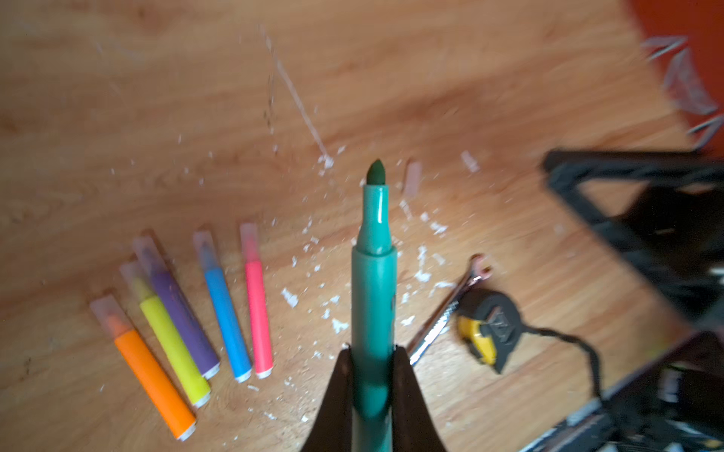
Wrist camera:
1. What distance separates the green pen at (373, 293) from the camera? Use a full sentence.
Along the camera's viewing axis, the green pen at (373, 293) is 80 mm out.
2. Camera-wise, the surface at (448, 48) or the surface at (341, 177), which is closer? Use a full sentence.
When the surface at (448, 48) and the surface at (341, 177) are compared by distance to the camera, the closer is the surface at (341, 177).
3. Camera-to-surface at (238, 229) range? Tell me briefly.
The surface at (238, 229) is at a depth of 256 mm.
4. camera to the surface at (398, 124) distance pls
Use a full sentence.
The photo places the surface at (398, 124) at a depth of 308 mm.
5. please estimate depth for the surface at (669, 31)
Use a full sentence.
The photo places the surface at (669, 31) at a depth of 430 mm.
